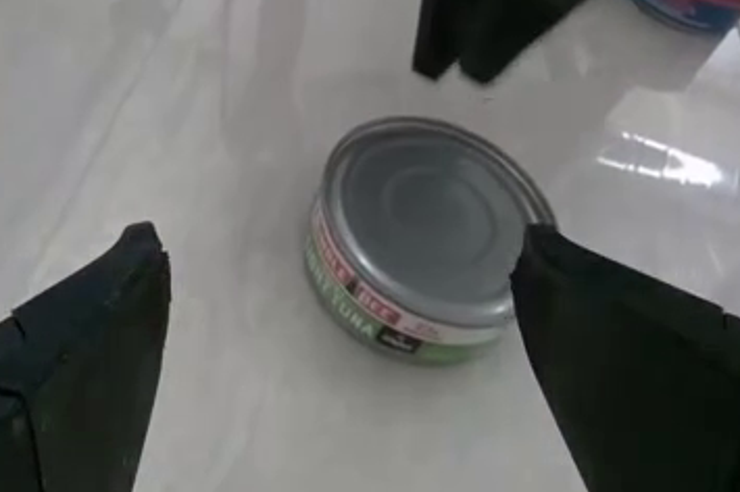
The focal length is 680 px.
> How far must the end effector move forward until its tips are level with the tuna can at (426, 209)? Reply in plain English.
Depth-wise, along the approach, the tuna can at (426, 209) lies in front of the fingers by 0.11 m.
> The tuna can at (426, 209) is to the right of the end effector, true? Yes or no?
Yes.
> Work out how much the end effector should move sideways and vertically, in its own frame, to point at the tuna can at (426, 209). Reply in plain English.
The sideways and vertical offset from the gripper's axis to the tuna can at (426, 209) is 0.04 m right and 0.04 m down.
